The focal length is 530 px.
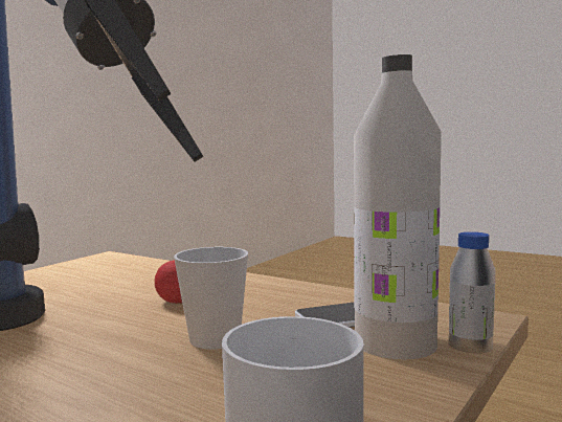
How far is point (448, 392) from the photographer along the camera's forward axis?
0.499m

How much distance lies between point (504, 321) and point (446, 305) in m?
0.083

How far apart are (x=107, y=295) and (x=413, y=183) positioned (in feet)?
1.654

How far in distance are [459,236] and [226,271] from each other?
251mm

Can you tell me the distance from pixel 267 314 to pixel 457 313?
242 mm

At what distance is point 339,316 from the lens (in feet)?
2.227

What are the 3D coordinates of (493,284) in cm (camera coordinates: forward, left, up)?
(58.2, -22.0, -7.7)

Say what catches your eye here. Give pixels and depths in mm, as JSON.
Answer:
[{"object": "bottle", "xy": [397, 218], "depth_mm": 550}, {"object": "cup", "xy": [211, 292], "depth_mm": 579}, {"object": "mug", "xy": [294, 421], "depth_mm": 311}]

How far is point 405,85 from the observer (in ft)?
1.828

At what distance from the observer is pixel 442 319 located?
0.689 meters

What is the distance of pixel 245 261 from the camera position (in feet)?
1.973

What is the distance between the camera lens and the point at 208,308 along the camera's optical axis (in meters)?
0.584

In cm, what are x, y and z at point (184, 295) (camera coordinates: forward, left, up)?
(59.5, 10.9, -9.6)

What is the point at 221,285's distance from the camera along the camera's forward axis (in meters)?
0.580

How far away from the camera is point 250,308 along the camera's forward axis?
74.1 centimetres
